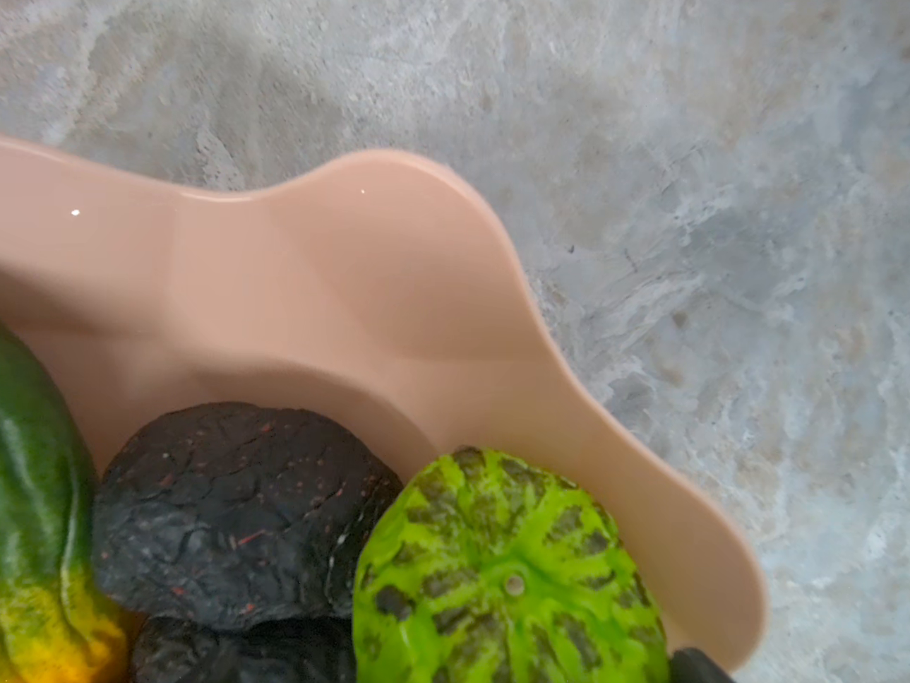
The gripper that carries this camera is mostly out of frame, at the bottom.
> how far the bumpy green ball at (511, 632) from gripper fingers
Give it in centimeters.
2.3 cm
